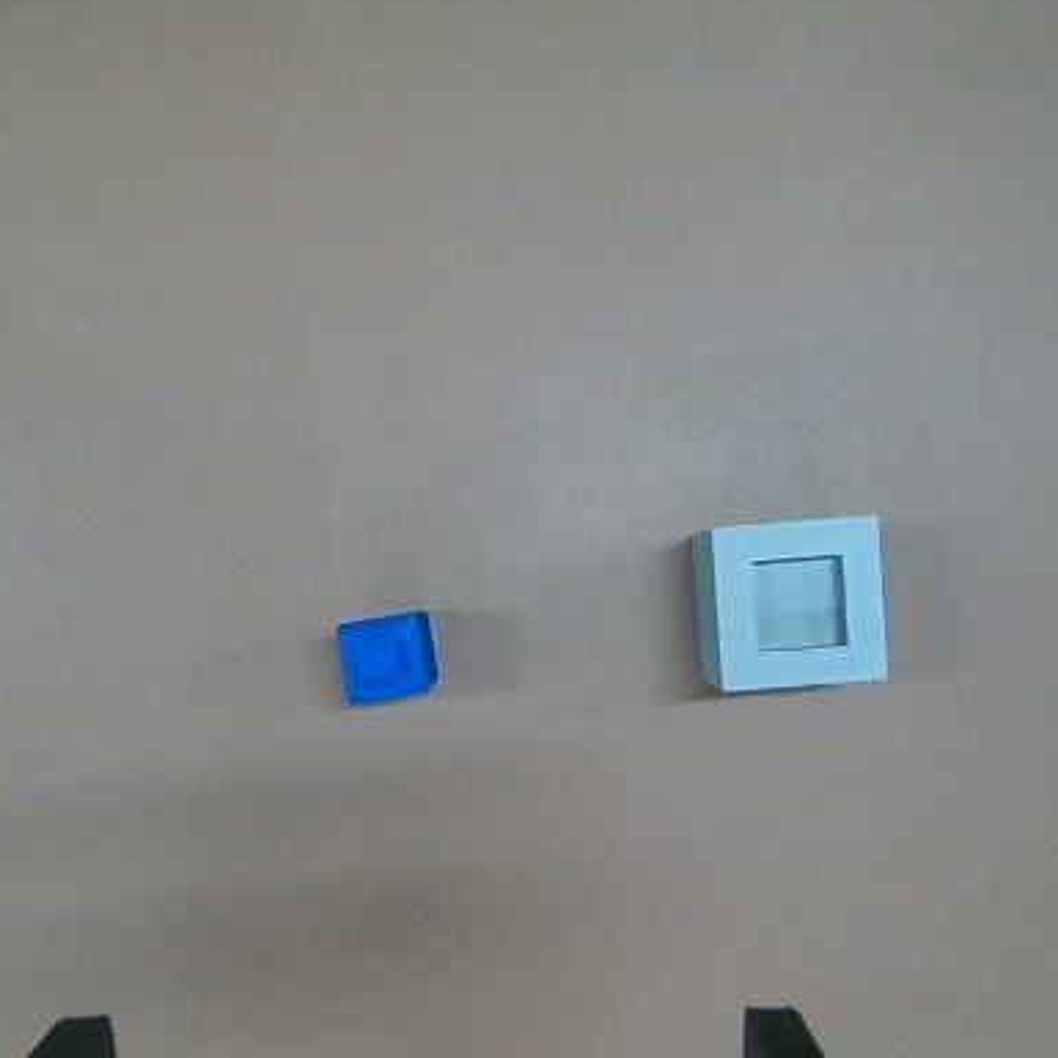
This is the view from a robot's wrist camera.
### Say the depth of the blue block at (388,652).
Somewhere near 0.595 m.

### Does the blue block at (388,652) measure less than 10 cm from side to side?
yep

